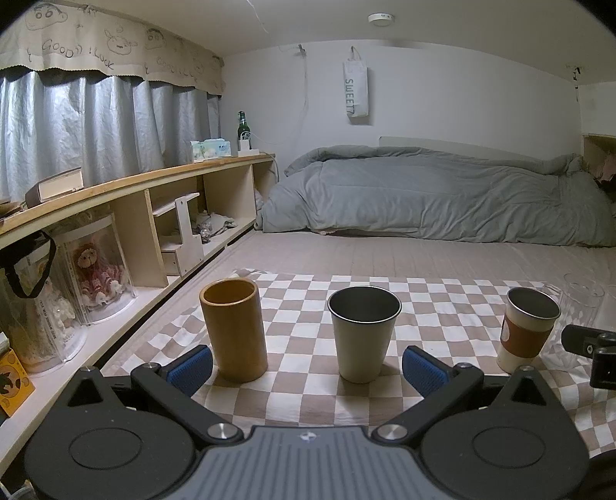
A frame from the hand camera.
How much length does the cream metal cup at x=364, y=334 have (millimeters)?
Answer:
I'd put the cream metal cup at x=364, y=334 at 115 mm.
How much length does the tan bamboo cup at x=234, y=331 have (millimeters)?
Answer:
I'd put the tan bamboo cup at x=234, y=331 at 136 mm.
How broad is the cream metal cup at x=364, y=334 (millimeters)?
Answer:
About 67 mm, judging by the image.
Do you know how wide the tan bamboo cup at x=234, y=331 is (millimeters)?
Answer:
I'd put it at 67 mm.
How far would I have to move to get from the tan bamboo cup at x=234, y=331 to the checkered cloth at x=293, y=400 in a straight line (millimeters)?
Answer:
It comes to 108 mm.
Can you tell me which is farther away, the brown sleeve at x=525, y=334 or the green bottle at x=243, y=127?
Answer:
The green bottle is the farther one.
